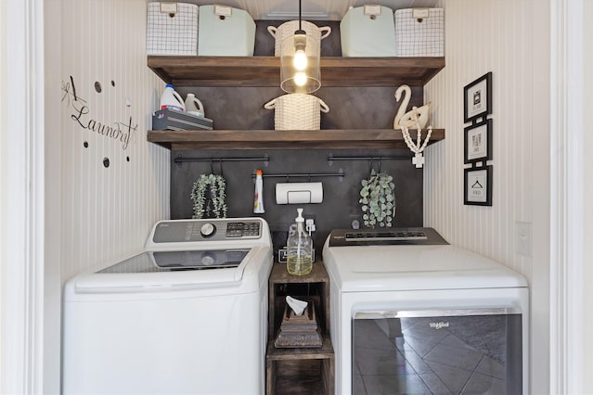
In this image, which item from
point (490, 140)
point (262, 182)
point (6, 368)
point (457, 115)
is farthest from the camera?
point (262, 182)

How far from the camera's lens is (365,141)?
181 centimetres

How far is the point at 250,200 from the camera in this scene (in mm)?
2075

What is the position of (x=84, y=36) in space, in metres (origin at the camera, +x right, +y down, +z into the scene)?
(-0.84, -0.64, 1.16)

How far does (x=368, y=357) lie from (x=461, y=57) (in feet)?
5.22

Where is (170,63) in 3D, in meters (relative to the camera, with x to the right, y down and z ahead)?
(-0.75, -0.80, 1.73)

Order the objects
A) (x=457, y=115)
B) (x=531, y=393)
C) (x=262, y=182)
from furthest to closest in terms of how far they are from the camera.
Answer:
1. (x=262, y=182)
2. (x=457, y=115)
3. (x=531, y=393)

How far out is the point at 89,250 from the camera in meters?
1.18

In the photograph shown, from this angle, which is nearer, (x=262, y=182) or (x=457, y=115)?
(x=457, y=115)

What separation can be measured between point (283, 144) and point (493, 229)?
4.05 ft

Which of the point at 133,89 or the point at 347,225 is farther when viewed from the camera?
the point at 347,225

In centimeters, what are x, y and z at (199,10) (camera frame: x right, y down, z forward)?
(-59, -114, 176)

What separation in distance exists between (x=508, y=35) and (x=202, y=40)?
1.58 m

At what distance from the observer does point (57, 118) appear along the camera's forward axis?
97 centimetres

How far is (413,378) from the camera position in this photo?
1.14 metres

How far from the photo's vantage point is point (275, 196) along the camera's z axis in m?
2.07

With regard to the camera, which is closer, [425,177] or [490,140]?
[490,140]

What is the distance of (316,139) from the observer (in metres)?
1.69

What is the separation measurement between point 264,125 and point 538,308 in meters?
1.76

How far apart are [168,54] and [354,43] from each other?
3.68 feet

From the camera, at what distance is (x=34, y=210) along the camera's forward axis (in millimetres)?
885

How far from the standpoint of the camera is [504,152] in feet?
4.13

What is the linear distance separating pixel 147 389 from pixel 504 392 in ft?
4.39
